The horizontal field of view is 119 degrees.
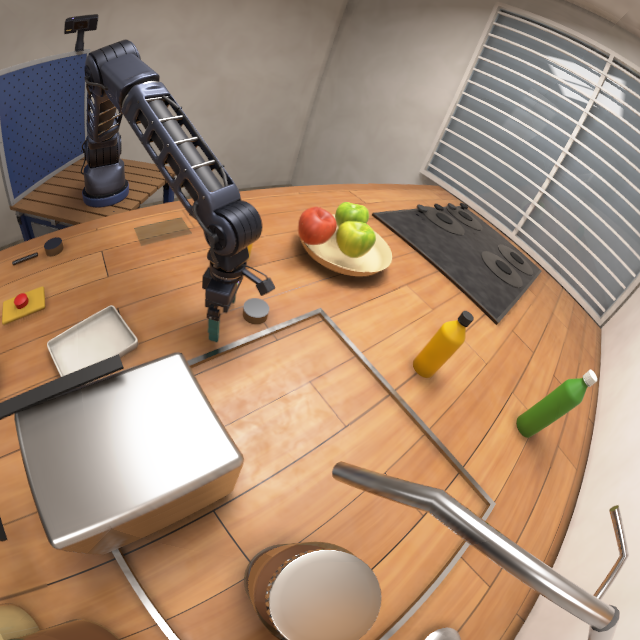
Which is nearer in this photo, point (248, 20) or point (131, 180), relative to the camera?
point (131, 180)

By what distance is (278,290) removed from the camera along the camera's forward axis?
783 mm

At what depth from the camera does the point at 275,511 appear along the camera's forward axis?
434 millimetres

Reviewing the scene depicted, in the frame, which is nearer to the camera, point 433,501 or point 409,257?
point 433,501

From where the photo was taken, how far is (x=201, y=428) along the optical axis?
1.068 ft

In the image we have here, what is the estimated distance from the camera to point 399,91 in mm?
1988

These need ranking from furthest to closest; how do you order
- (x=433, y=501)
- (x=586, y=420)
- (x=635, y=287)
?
(x=635, y=287) → (x=586, y=420) → (x=433, y=501)

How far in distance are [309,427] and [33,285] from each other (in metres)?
0.77

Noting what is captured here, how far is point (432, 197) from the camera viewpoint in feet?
5.76

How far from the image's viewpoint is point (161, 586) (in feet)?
0.96

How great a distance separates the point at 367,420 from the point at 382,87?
8.772 feet

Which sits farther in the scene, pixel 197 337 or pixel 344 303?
pixel 344 303

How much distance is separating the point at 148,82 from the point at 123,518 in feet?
2.13

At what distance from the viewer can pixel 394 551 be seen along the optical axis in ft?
1.40

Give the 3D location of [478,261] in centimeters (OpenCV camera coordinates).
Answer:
(72.6, -26.8, 127.0)

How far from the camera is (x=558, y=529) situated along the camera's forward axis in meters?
0.49

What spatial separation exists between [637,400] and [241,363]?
1.20 m

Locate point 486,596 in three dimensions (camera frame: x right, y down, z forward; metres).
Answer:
(0.331, 0.549, 0.372)

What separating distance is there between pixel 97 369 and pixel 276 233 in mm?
750

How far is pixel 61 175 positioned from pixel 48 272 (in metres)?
0.83

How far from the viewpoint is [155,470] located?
271 millimetres

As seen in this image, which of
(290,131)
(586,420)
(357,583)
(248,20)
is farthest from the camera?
(290,131)

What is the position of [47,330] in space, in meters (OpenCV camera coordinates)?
(-0.603, 0.023, 0.495)
